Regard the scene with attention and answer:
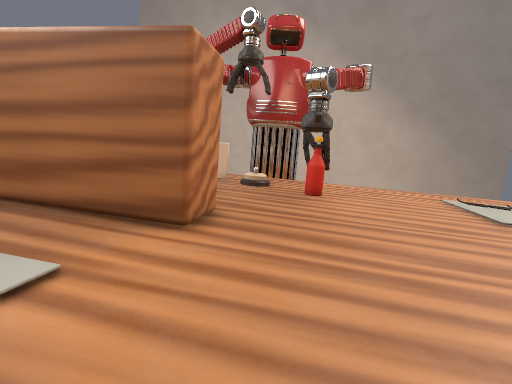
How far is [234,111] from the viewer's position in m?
4.008

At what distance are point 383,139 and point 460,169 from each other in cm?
102.9

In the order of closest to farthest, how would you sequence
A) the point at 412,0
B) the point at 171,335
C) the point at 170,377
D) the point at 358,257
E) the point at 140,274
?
the point at 170,377 < the point at 171,335 < the point at 140,274 < the point at 358,257 < the point at 412,0

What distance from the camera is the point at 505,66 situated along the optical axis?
3252 mm

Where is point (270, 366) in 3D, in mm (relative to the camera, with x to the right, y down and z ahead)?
(8, 101, 156)

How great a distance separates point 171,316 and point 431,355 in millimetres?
176

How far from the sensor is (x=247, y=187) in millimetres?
859

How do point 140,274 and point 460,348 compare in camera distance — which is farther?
point 140,274

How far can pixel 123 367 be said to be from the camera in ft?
0.484

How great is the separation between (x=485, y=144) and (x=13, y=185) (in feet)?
14.644

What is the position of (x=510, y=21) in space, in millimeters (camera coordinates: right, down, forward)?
(2994, -2006, 3183)

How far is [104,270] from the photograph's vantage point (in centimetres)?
25.3

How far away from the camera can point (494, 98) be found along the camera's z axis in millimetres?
3319

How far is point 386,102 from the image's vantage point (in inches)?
140.63

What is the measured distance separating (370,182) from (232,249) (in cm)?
378.9

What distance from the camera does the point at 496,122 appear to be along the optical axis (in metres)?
3.349

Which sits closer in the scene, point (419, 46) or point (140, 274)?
point (140, 274)

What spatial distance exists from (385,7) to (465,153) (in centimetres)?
211.8

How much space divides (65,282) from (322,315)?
213mm

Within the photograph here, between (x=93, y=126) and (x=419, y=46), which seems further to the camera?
(x=419, y=46)

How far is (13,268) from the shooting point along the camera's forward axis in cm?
22.8

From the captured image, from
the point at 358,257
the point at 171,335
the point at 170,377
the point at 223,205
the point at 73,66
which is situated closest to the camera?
the point at 170,377

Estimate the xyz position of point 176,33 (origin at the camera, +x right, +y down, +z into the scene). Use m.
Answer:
(-0.106, -0.210, 0.359)
